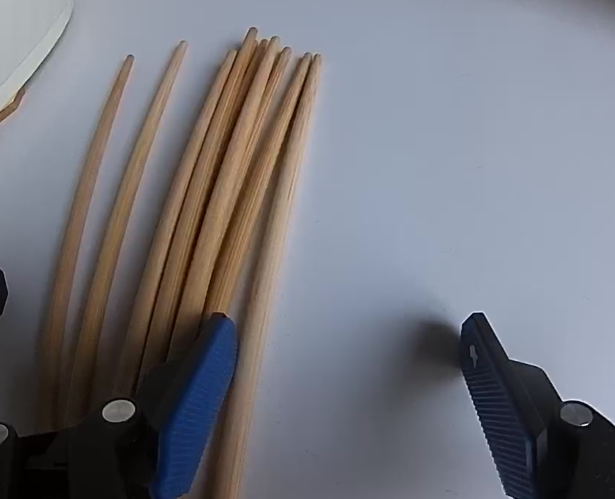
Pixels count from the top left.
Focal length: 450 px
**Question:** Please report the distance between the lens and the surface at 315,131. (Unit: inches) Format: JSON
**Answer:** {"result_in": 6.7}

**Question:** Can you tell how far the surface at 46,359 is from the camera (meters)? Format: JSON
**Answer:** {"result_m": 0.136}

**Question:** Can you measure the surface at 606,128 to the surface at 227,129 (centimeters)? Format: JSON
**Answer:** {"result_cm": 15.8}

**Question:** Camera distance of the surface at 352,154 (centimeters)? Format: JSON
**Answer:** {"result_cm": 16.2}

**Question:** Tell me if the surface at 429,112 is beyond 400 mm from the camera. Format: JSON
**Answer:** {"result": false}

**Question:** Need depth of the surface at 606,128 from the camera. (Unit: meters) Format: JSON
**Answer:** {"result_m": 0.153}

